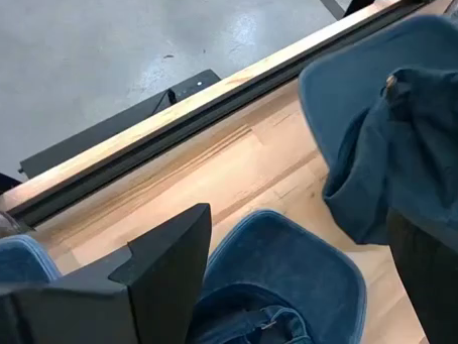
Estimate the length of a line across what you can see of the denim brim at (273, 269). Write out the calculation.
Real span ≈ 14.3 cm
Edge pixels: (218, 248), (365, 304)
Span in pixels = sqrt((365 - 218)^2 + (304 - 248)^2) = 157 px
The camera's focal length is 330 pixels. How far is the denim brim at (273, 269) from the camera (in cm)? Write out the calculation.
Distance = focal length * real span / span in pixels = 330 * 14.3 / 157 = 30.1 cm
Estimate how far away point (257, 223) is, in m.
0.306
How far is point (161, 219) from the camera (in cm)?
33.4
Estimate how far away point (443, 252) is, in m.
0.075
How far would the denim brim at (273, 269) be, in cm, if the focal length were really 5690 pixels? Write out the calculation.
Distance = focal length * real span / span in pixels = 5690 * 14.3 / 157 = 518.3 cm
